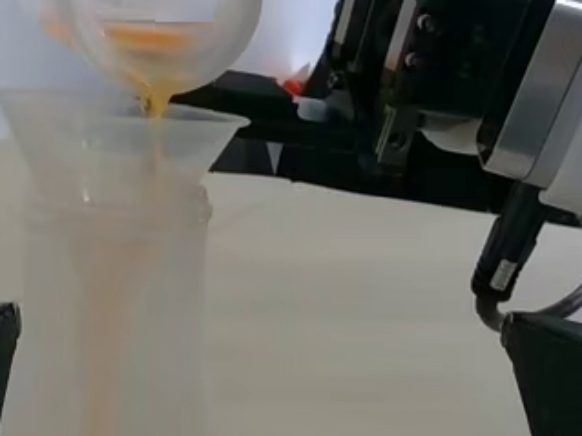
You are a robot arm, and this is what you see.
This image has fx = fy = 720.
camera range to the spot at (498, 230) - 20.4 centimetres
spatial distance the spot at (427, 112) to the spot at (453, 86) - 0.8 centimetres
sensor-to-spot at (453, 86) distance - 18.3 centimetres
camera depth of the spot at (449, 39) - 17.7 centimetres
